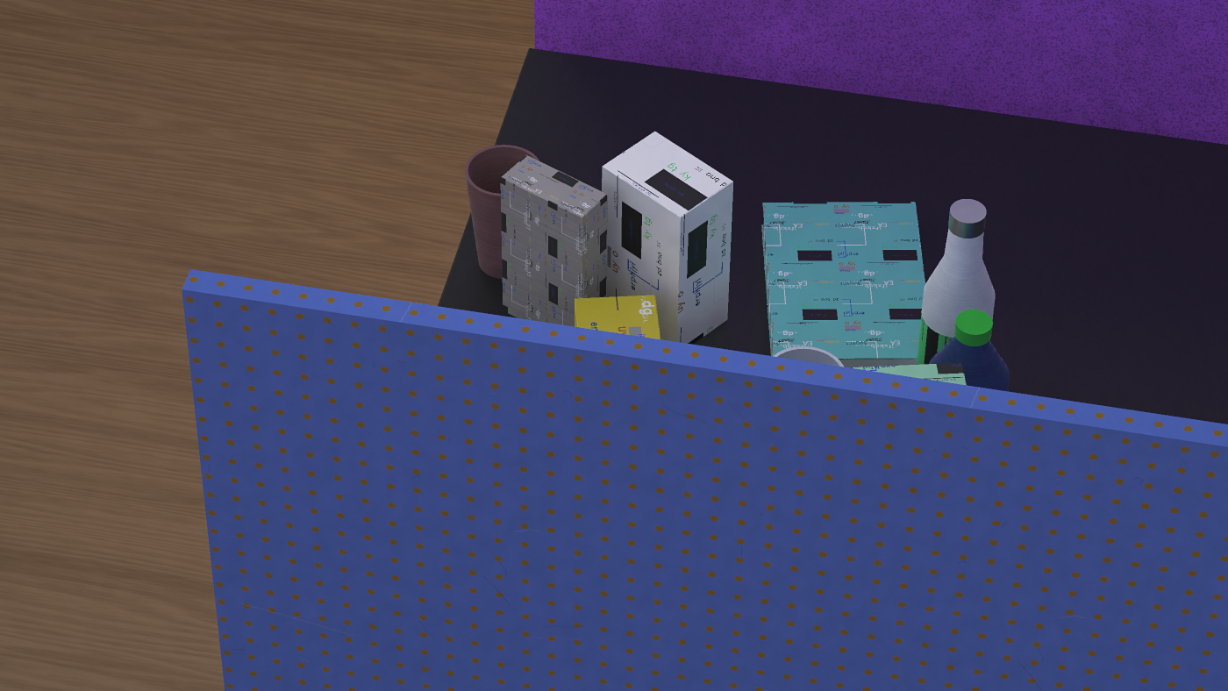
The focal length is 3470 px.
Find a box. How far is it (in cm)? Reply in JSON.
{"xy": [669, 235], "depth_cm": 296.3}
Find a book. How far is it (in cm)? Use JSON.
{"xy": [845, 280], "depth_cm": 308.2}
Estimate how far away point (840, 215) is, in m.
3.144
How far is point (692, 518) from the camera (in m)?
2.332
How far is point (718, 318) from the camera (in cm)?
307.3
